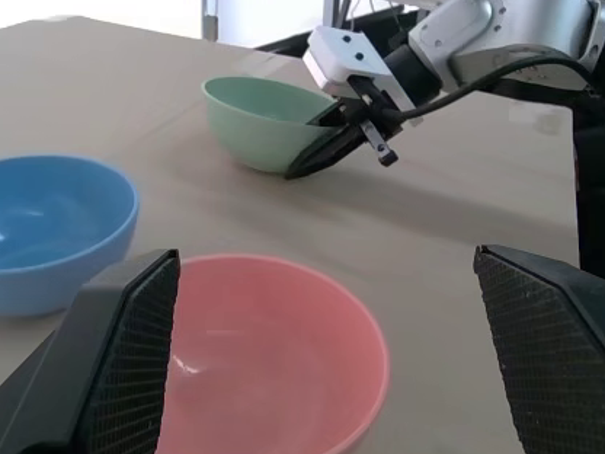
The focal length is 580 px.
Operator: depth check: the point at (486, 2) vs the point at (565, 181), which is farther
Robot: The point at (565, 181)
Operator: Calculate the distance from the point at (391, 256) to the point at (157, 373).
Robot: About 12.9 in
Operator: Distance from the point at (422, 102) to the point at (486, 2)?
Robot: About 3.2 in
Operator: Please tell me the depth of the point at (391, 256) as seen from the camera.
Robot: About 15.9 in
Operator: Say which is nearer to the lens: the point at (470, 186) or the point at (249, 432).
Robot: The point at (249, 432)
Operator: How much distance separates the camera from the point at (157, 373)?
Robot: About 3.4 in
Operator: Please determine how far apart the point at (470, 186) and the point at (249, 432) are.
Robot: About 12.4 in
